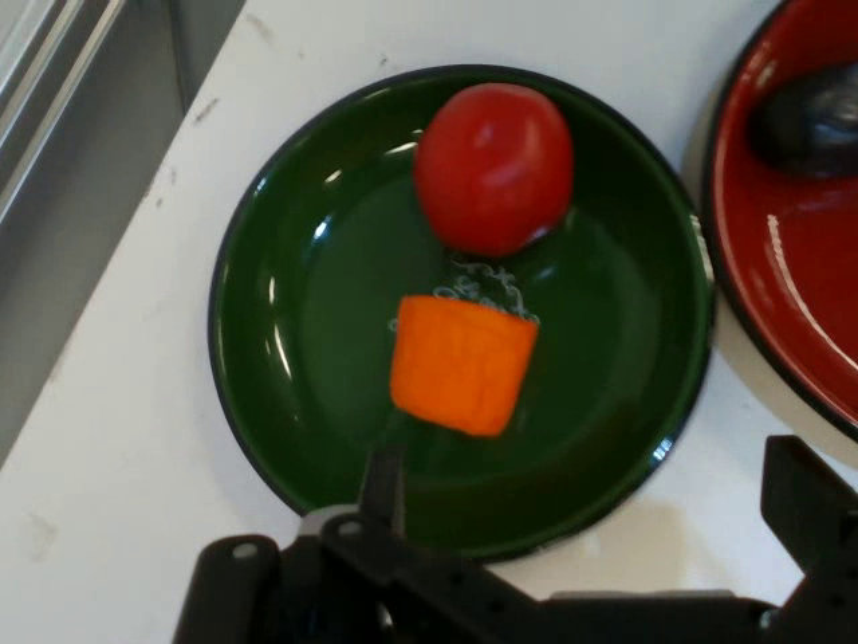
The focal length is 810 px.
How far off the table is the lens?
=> 371 millimeters
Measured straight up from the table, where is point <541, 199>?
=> 48 millimeters
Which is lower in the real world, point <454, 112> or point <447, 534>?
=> Point <447, 534>
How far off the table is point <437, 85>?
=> 30 millimeters
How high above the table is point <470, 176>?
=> 62 millimeters
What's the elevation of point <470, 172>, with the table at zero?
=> 62 millimeters
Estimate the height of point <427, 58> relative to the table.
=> 0 millimeters
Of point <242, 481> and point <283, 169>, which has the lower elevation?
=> Point <242, 481>
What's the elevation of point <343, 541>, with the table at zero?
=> 247 millimeters
